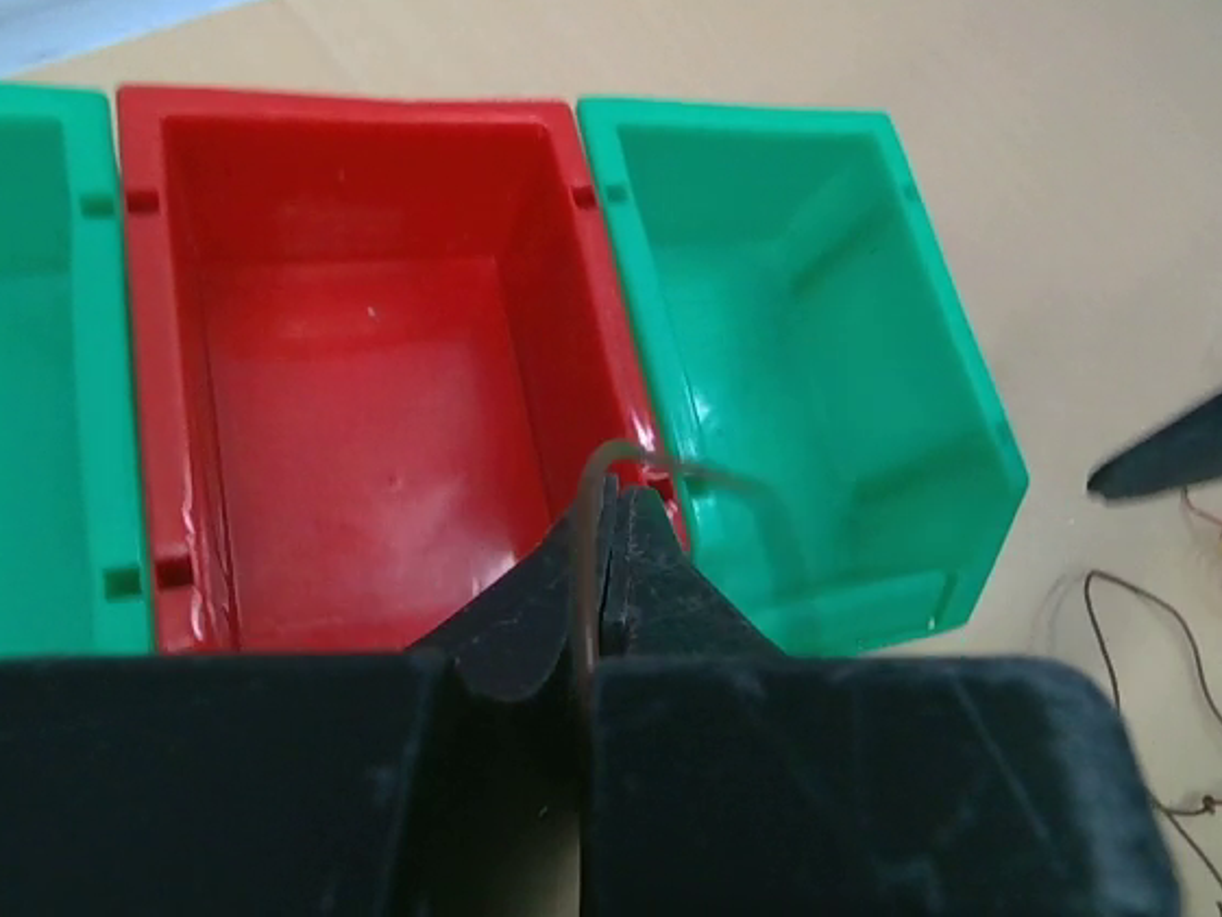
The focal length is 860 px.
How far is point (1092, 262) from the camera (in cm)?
44.3
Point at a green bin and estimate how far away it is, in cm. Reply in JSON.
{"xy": [809, 351], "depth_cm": 34.4}
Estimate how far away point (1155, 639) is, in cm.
36.7
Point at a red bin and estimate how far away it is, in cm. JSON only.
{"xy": [388, 360], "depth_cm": 28.5}
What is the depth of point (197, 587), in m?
0.175
